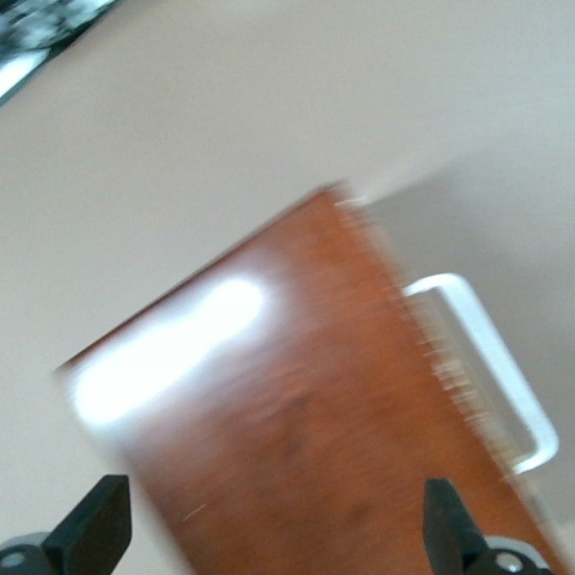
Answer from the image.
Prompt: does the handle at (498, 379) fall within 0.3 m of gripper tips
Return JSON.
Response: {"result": false}

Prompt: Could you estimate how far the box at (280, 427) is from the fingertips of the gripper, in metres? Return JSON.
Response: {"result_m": 0.192}

